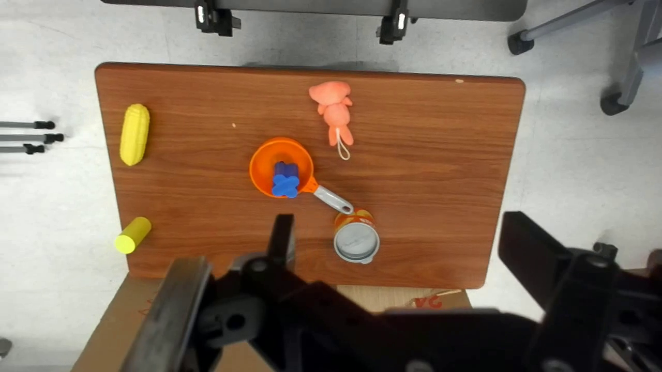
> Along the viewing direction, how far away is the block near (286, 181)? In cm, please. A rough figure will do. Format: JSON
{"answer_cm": 51}
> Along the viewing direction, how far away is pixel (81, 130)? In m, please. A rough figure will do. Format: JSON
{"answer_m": 1.27}
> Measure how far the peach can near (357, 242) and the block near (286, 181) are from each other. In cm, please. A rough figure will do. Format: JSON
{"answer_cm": 14}
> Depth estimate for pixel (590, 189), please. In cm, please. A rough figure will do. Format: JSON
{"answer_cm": 131}
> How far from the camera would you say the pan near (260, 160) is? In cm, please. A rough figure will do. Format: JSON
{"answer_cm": 54}
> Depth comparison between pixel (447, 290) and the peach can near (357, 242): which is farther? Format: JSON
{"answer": "pixel (447, 290)"}
